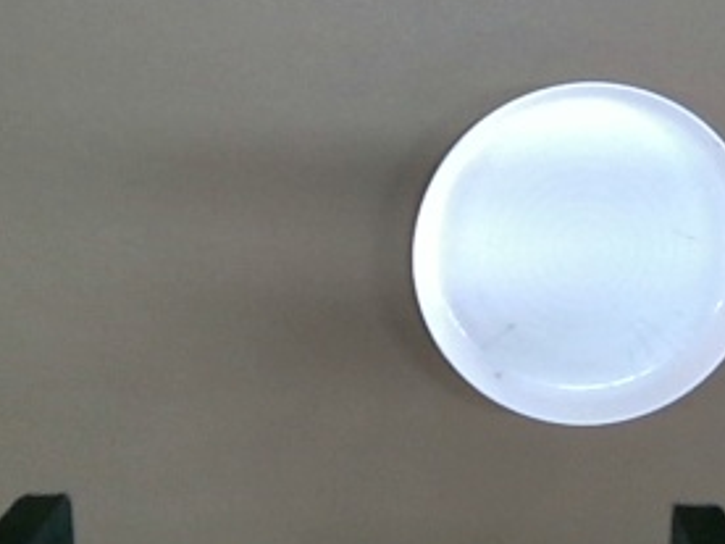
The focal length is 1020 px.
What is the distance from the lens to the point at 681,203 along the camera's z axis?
53.2 cm

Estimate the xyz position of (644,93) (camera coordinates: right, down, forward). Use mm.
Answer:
(145, -92, 507)

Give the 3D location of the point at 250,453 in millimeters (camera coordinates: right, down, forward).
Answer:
(-61, 100, 590)

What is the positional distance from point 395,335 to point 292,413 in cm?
7.3

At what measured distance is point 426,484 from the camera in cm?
58.8

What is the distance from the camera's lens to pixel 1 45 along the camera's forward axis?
541 mm

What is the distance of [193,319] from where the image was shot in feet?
1.878

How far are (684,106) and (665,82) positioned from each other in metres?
0.016

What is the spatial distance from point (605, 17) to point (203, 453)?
32.6 cm

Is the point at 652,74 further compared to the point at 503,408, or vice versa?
the point at 503,408

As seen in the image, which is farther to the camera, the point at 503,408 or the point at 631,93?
the point at 503,408

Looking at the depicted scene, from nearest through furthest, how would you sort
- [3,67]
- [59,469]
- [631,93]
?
[631,93]
[3,67]
[59,469]

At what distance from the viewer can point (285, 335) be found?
571mm

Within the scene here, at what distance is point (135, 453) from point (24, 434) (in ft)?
0.203

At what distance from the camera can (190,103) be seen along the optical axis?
0.542m

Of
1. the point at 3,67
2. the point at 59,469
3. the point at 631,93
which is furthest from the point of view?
the point at 59,469

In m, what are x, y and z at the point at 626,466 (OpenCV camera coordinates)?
(0.149, 0.109, 0.577)

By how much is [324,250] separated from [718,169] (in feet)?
0.703

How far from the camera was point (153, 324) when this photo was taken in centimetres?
57.5

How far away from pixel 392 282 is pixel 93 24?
0.687 feet

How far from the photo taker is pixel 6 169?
1.831 ft

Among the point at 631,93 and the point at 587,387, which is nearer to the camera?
the point at 631,93

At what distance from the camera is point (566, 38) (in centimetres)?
51.9
